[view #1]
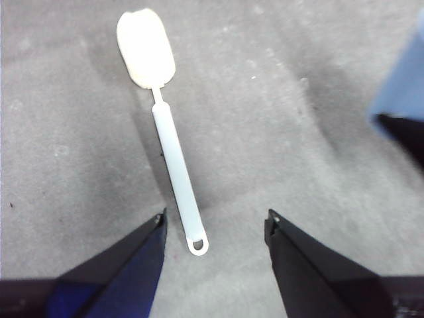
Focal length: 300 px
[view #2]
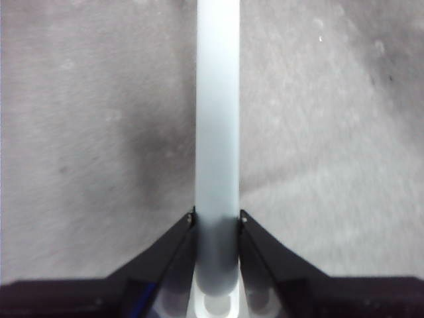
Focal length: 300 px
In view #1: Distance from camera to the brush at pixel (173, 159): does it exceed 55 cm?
no

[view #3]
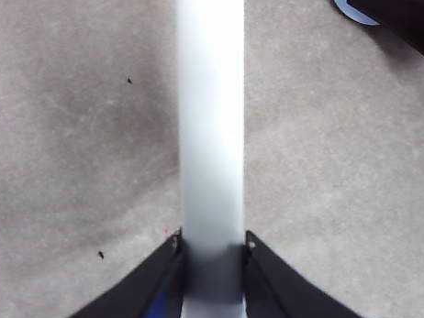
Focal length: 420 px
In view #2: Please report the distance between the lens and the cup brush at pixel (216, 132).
about 11.3 cm

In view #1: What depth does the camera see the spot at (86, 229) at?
about 28.2 cm

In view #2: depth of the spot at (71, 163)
about 27.5 cm

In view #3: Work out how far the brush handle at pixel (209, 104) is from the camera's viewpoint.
about 10.9 cm

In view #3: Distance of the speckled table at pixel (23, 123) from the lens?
about 27.7 cm

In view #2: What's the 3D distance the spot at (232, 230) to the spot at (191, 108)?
about 20.9 cm

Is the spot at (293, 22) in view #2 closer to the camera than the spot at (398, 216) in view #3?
no

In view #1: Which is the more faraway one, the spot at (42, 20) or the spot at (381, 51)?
the spot at (381, 51)

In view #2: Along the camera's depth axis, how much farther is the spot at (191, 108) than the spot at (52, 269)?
about 6.3 cm

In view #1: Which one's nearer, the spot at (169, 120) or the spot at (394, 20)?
the spot at (169, 120)

